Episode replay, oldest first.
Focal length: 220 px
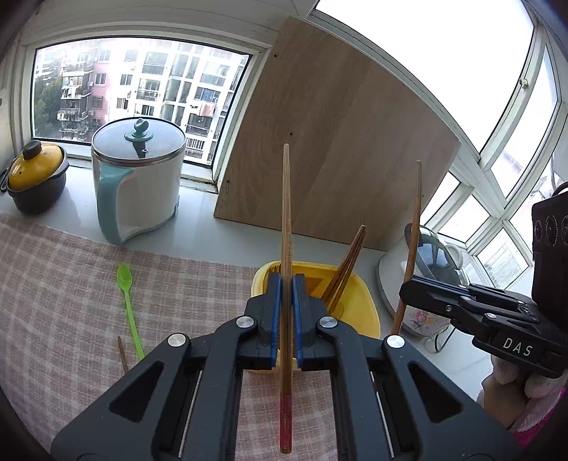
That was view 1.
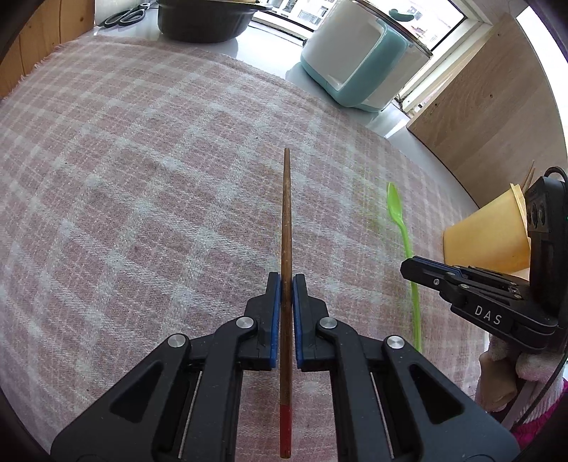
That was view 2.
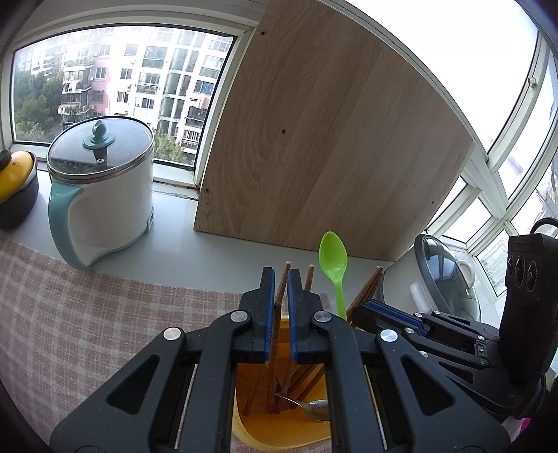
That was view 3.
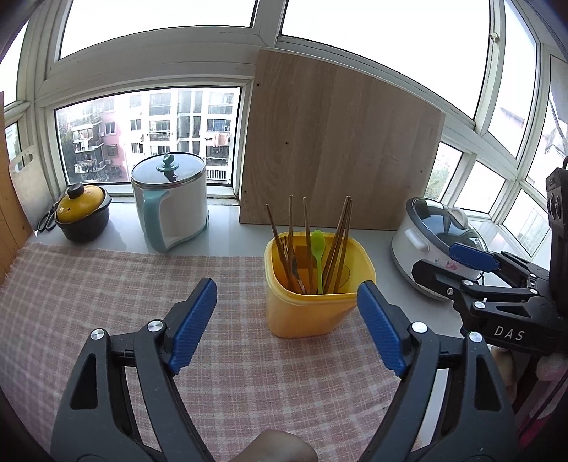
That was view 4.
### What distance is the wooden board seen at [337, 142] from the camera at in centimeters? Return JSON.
{"answer_cm": 47.1}

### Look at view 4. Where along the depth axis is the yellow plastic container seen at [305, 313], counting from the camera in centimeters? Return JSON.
{"answer_cm": 25.0}

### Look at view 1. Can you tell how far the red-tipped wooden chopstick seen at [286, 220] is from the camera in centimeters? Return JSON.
{"answer_cm": 14.6}

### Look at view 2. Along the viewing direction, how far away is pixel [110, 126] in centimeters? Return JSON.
{"answer_cm": 12.5}

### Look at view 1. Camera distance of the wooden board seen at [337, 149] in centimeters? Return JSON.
{"answer_cm": 39.7}

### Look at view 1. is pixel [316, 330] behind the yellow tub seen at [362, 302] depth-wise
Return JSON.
{"answer": false}

